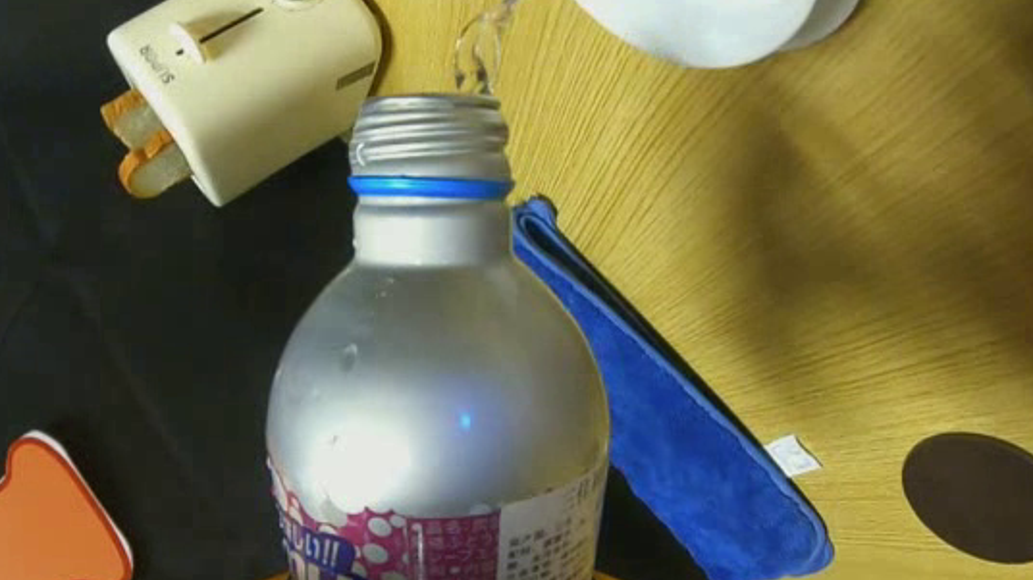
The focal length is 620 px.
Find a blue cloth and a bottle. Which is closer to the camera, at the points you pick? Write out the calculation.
Blue cloth: pixel (681, 436), depth ≈ 36.6 cm
Bottle: pixel (436, 444), depth ≈ 8.6 cm
Compare the depths: 8.6 < 36.6
Closer: bottle
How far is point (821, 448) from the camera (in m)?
0.276
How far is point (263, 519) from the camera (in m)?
0.452
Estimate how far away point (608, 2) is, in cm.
14.6
